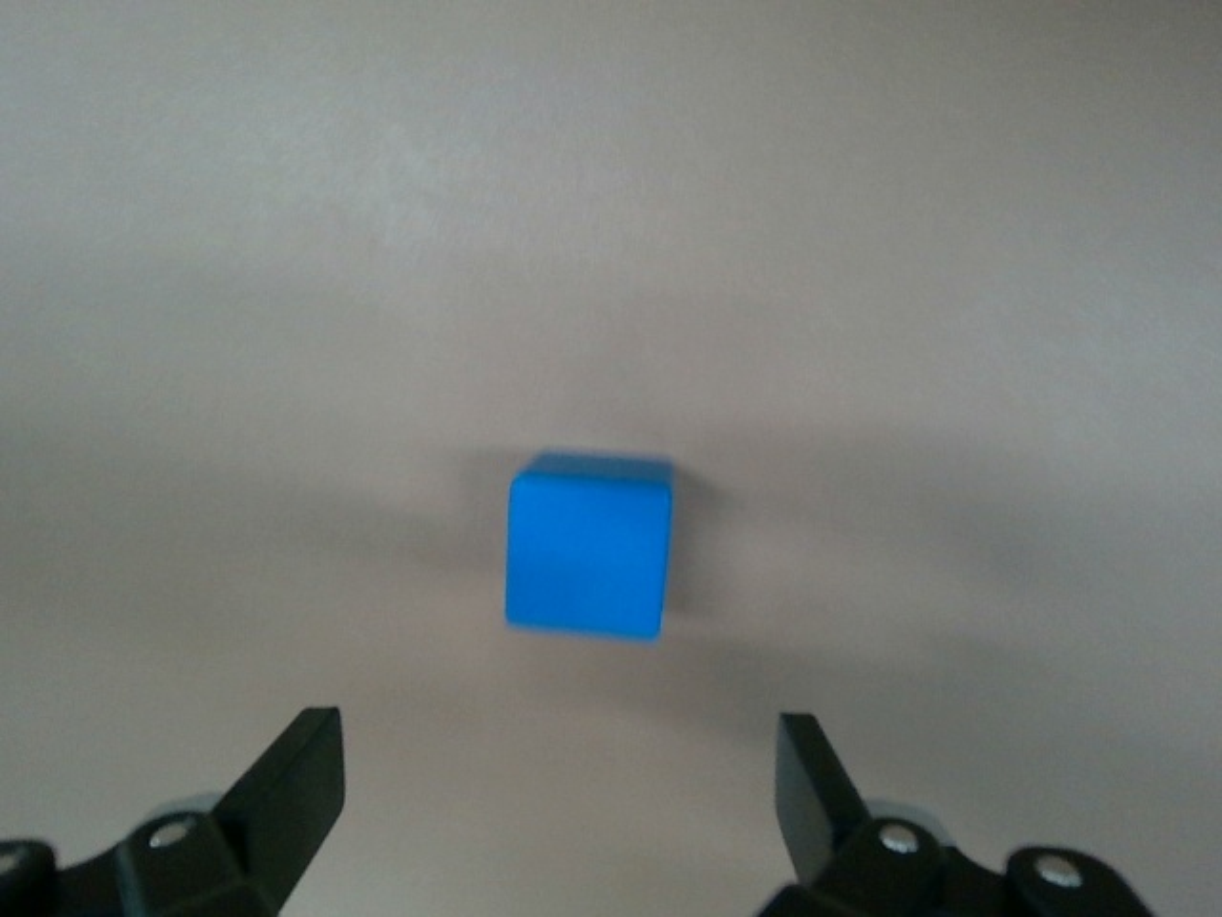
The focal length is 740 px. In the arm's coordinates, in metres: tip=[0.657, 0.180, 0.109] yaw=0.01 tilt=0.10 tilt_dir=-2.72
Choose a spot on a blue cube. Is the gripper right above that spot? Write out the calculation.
Blue cube: pixel (587, 543)
Going straight down, the gripper lands at: (598, 619)
Error right in the picture ≈ -0.003 m
Error up in the picture ≈ 0.024 m
Picture right, in the arm's axes = (cos(yaw), sin(yaw)) = (cos(0.01), sin(0.01)) = (1.000, 0.010)
Picture up, in the arm's axes = (-sin(yaw), cos(yaw)) = (-0.010, 1.000)
Move = error right × picture right + error up × picture up = -0.003 × (1.000, 0.010) + 0.024 × (-0.010, 1.000) = (-0.003, 0.024) m
New position = tip + move = (0.657, 0.180) + (-0.003, 0.024) = (0.654, 0.204) m
Length of the move = √((-0.003)² + 0.024²) = 0.024 m
Lined up (within 0.02 m)? 0.024 ≥ 0.02, so no
